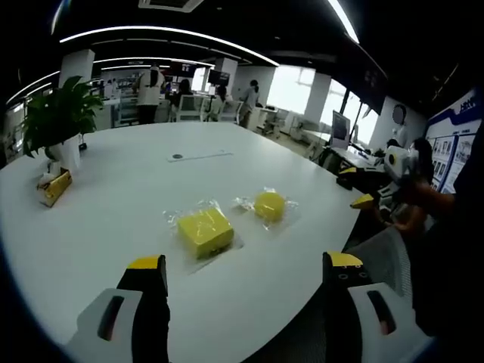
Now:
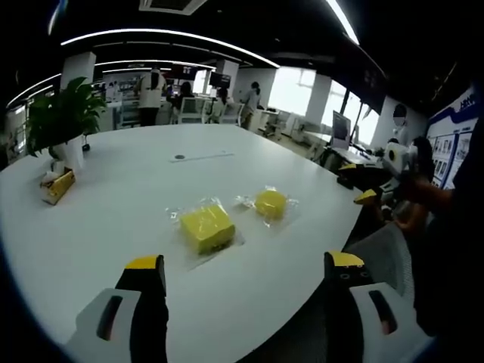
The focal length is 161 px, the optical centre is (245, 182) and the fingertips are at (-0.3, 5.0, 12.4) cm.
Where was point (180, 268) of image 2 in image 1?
[180, 272]
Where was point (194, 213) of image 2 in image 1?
[192, 216]
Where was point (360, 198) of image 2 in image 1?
[357, 202]
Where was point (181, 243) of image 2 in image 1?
[179, 248]
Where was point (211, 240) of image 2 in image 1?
[209, 245]
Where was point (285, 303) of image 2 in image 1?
[284, 307]
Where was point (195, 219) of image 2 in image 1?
[193, 223]
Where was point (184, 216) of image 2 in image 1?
[182, 220]
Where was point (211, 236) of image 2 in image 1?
[209, 240]
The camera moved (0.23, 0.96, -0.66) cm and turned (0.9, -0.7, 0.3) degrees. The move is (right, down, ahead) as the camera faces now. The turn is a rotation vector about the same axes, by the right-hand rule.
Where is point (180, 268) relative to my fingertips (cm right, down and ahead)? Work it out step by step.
Match in image 1: (180, 272)
Lens distortion: too large to triangulate
Depth by eye ≈ 22.4 cm
Right of the camera ≈ -10.8 cm
Down from the camera ≈ 14.5 cm
From the fingertips = (right, down, depth) - fingertips = (-10.8, 14.5, 22.4) - (-0.3, 5.0, 12.4) = (-10.5, 9.5, 10.0) cm
Between the fingers? no
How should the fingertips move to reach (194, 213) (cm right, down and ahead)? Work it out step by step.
Match in image 1: (192, 216)
Lens distortion: small
Without the rotation = (192, 216) rotated by (-0.9, 0.7, -0.3) degrees = (194, 219)
Disparity in y = 219 - 213 = 6 px, too small to triangulate
Depth by eye ≈ 29.6 cm
Right of the camera ≈ -9.9 cm
Down from the camera ≈ 6.0 cm
From the fingertips = (right, down, depth) - fingertips = (-9.9, 6.0, 29.6) - (-0.3, 5.0, 12.4) = (-9.6, 1.0, 17.2) cm
Between the fingers? no
